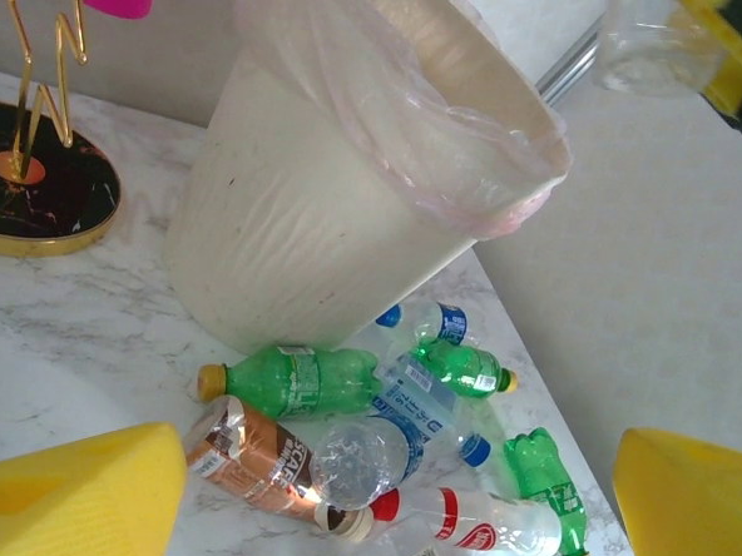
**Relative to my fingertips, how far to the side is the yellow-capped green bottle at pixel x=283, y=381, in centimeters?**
9.7 centimeters left.

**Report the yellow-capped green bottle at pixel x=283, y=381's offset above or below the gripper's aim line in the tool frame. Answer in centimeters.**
18.8 centimeters down.

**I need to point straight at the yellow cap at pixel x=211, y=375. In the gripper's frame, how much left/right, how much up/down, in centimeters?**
15.3 centimeters left, 17.5 centimeters down.

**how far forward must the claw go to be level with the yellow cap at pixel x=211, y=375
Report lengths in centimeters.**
24.1 centimeters.

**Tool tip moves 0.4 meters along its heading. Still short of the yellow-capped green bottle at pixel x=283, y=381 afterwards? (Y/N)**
N.

